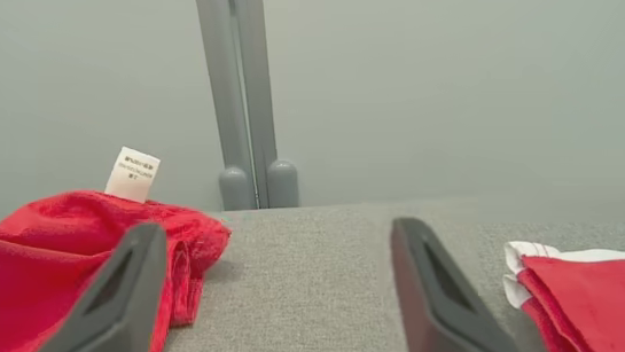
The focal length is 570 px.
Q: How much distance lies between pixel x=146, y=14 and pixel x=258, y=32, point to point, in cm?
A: roughly 11.0 cm
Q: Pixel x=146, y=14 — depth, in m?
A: roughly 0.534 m
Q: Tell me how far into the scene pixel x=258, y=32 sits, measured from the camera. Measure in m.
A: roughly 0.542 m
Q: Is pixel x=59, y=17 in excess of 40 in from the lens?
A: nope
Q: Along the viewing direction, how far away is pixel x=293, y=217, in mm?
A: roughly 434 mm
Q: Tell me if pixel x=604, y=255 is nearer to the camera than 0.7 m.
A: yep
